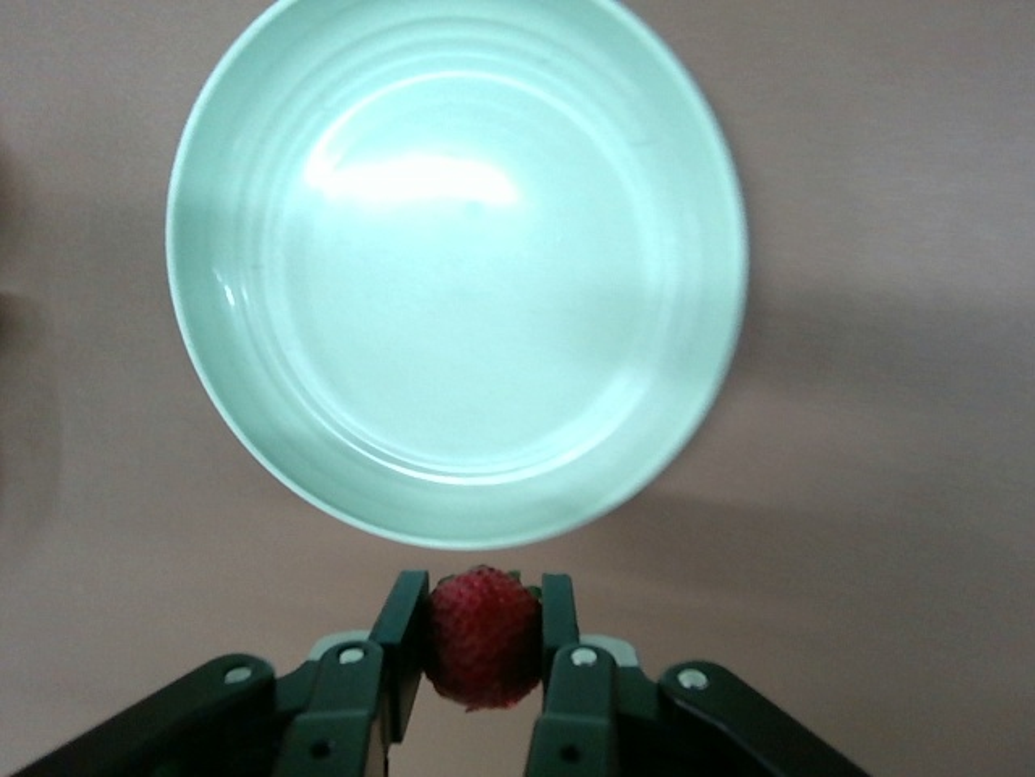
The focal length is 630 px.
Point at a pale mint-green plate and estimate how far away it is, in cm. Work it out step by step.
Location: (458, 254)
Edge pixels: (170, 274), (746, 274)
Size in the image = 746 - 170 = 576 px
True size ≈ 19.7 cm
Depth = focal length · true size / size in the image = 630 · 19.7 / 576 = 21.5 cm
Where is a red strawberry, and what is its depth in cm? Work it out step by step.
Location: (482, 659)
Edge pixels: (480, 708), (487, 566)
Size in the image = √((487 - 480)² + (708 - 566)²) = 142 px
True size ≈ 3.1 cm
Depth = focal length · true size / size in the image = 630 · 3.1 / 142 = 13.8 cm
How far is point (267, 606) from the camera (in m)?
0.284
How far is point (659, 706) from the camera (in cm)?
11.0
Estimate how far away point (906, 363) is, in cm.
22.2
